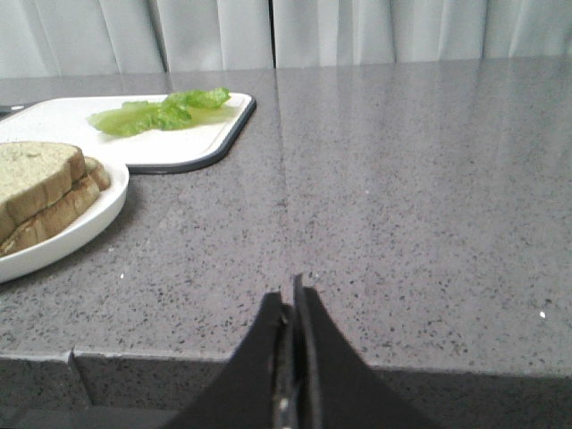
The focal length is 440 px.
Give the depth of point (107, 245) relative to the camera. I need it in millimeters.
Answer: 289
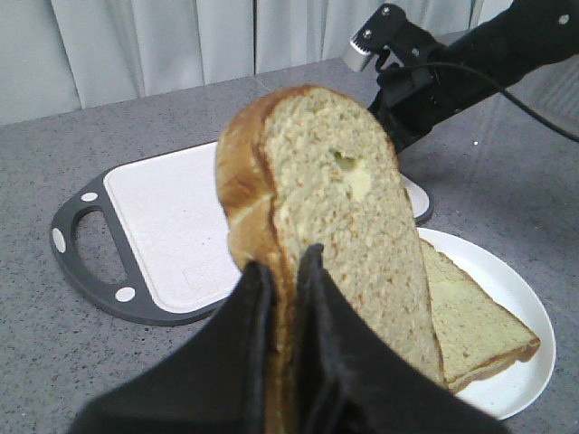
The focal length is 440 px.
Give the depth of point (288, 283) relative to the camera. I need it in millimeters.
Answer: 114
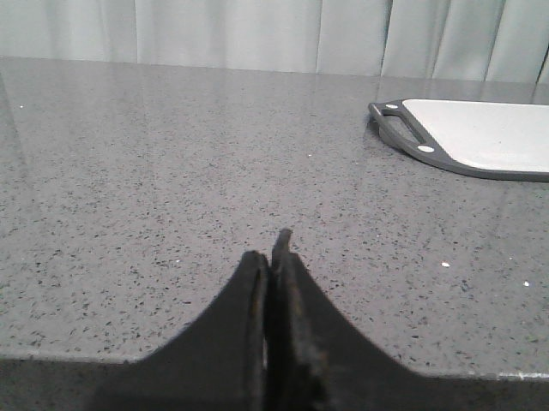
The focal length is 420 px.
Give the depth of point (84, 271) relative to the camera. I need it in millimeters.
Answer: 233
